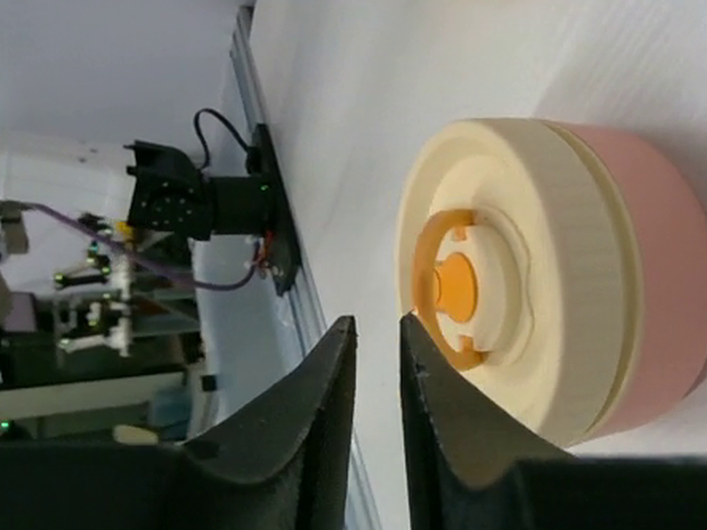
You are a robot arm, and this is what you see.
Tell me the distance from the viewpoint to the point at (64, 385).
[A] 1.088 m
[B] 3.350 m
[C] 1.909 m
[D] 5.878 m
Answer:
[D]
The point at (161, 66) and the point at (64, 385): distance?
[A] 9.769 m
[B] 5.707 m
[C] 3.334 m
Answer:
[B]
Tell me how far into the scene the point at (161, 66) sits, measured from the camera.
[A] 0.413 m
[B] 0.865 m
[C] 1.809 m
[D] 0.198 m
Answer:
[B]
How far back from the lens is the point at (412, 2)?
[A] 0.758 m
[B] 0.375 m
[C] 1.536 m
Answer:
[B]
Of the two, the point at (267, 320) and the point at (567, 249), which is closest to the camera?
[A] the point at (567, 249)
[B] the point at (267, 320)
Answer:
[A]
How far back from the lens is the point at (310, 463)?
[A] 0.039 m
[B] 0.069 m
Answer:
[B]
